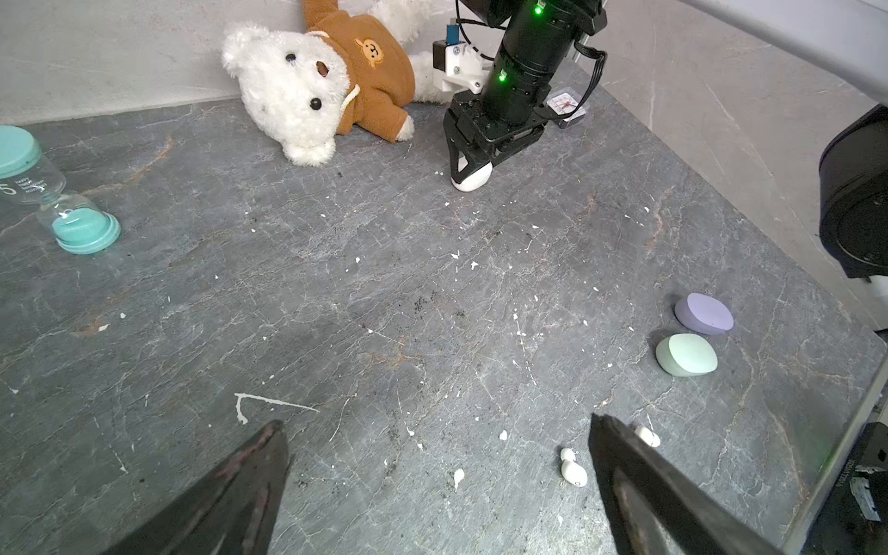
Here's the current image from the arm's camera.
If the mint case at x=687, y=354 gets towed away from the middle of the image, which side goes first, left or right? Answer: Right.
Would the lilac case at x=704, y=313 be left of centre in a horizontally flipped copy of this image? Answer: Yes.
